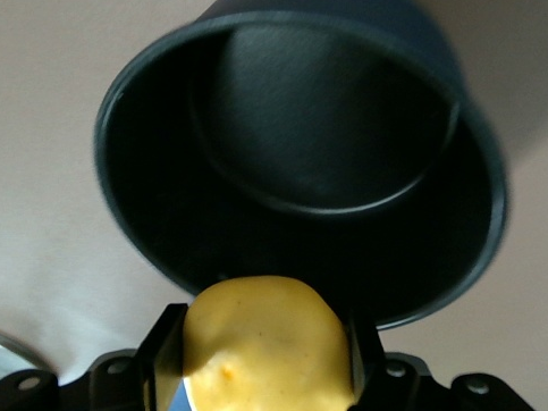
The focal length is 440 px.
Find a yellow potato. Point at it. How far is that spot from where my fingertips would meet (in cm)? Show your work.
Where the fingertips would meet: at (271, 327), depth ≈ 16.4 cm
Yellow potato: at (266, 346), depth ≈ 13.1 cm
Ahead = object depth − fingertip depth = 13.1 − 16.4 = -3.3 cm
Right of the fingertips ≈ 0.1 cm
Down from the fingertips ≈ -0.6 cm
Distance = √(ahead² + right² + down²) = √((-3.3)² + 0.1² + (-0.6)²) = 3.4 cm
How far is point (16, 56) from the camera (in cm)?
26.7
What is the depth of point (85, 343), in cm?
47.8
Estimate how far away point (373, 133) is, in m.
0.223
